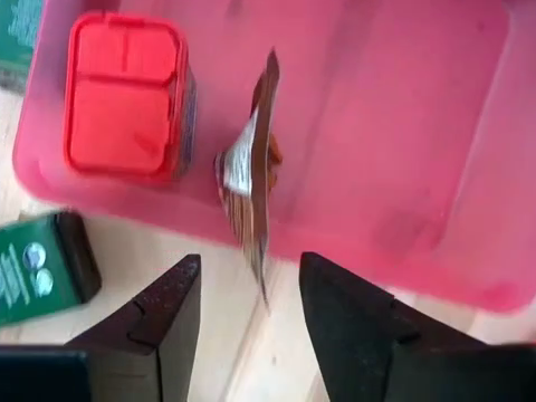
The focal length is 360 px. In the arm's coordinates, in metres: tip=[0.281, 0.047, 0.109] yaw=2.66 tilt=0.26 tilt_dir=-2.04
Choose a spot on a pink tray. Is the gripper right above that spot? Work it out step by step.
Pink tray: at (417, 168)
Going straight down, the gripper lands at: (236, 216)
Error right in the image: about 0.115 m
Error up in the image: about 0.031 m
Image right, in the arm's axes = (cos(yaw), sin(yaw)) = (cos(2.66), sin(2.66)) = (-0.886, 0.463)
Image up, in the arm's axes = (-sin(yaw), cos(yaw)) = (-0.463, -0.886)
Move = error right * image right + error up * image up = 0.115 * (-0.886, 0.463) + 0.031 * (-0.463, -0.886) = (-0.116, 0.026) m
Goal = tip + move = (0.281, 0.047) + (-0.116, 0.026) = (0.165, 0.073) m
Length of the move = sqrt((-0.116)^2 + 0.026^2) = 0.119 m
Lined up (within 0.02 m)? 0.119 >= 0.02, so no
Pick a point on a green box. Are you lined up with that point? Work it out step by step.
Green box: at (9, 274)
Going straight down, the gripper lands at: (236, 216)
Error right in the image: about -0.130 m
Error up in the image: about -0.030 m
Image right, in the arm's axes = (cos(yaw), sin(yaw)) = (cos(2.66), sin(2.66)) = (-0.886, 0.463)
Image up, in the arm's axes = (-sin(yaw), cos(yaw)) = (-0.463, -0.886)
Move = error right * image right + error up * image up = -0.130 * (-0.886, 0.463) + (-0.030) * (-0.463, -0.886) = (0.129, -0.034) m
Goal = tip + move = (0.281, 0.047) + (0.129, -0.034) = (0.410, 0.013) m
Length of the move = sqrt(0.129^2 + (-0.034)^2) = 0.133 m
Lined up (within 0.02 m)? 0.133 >= 0.02, so no
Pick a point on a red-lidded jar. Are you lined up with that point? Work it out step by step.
Red-lidded jar: at (127, 94)
Going straight down, the gripper lands at: (236, 216)
Error right in the image: about -0.047 m
Error up in the image: about 0.059 m
Image right, in the arm's axes = (cos(yaw), sin(yaw)) = (cos(2.66), sin(2.66)) = (-0.886, 0.463)
Image up, in the arm's axes = (-sin(yaw), cos(yaw)) = (-0.463, -0.886)
Move = error right * image right + error up * image up = -0.047 * (-0.886, 0.463) + 0.059 * (-0.463, -0.886) = (0.014, -0.074) m
Goal = tip + move = (0.281, 0.047) + (0.014, -0.074) = (0.295, -0.027) m
Length of the move = sqrt(0.014^2 + (-0.074)^2) = 0.075 m
Lined up (within 0.02 m)? 0.075 >= 0.02, so no
